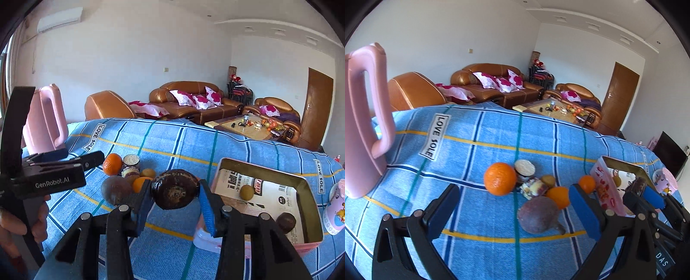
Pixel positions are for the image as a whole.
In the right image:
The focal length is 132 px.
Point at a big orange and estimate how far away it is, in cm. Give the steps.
Pixel: (499, 181)
Edge pixels: (491, 194), (508, 164)
Size in the image = sqrt((508 - 491)^2 + (194 - 164)^2) = 34 px
Actual size ≈ 4.6 cm
Depth = focal length * actual size / size in the image = 132 * 4.6 / 34 = 17.9 cm
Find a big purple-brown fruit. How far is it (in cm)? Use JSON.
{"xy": [538, 214], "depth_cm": 12.5}
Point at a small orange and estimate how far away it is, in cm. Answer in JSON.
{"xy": [587, 183], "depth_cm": 19.8}
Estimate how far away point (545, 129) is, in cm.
26.7
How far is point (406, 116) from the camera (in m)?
0.220
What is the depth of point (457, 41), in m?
1.565
